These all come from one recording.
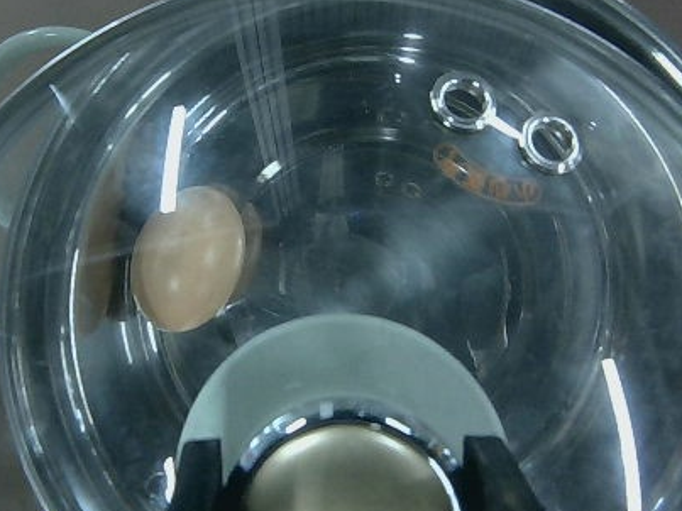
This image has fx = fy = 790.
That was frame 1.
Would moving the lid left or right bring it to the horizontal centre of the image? right
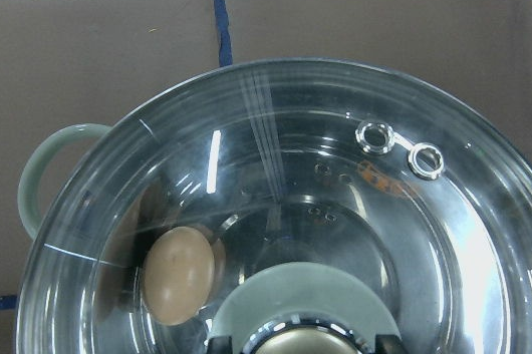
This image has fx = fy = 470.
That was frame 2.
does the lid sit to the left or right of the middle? right
